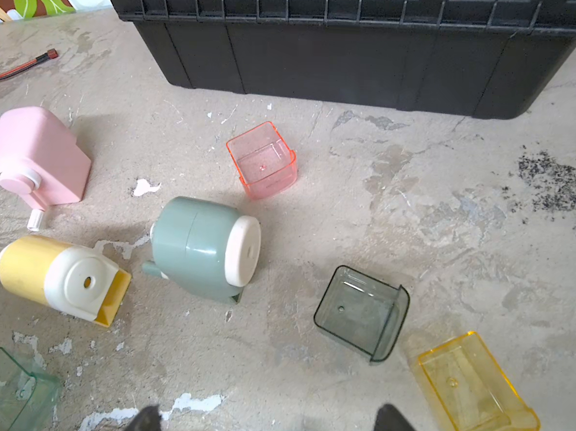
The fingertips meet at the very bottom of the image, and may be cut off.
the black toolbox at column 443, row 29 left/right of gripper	Right
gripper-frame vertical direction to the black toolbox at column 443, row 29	Up
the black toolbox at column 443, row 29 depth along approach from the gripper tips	217 mm
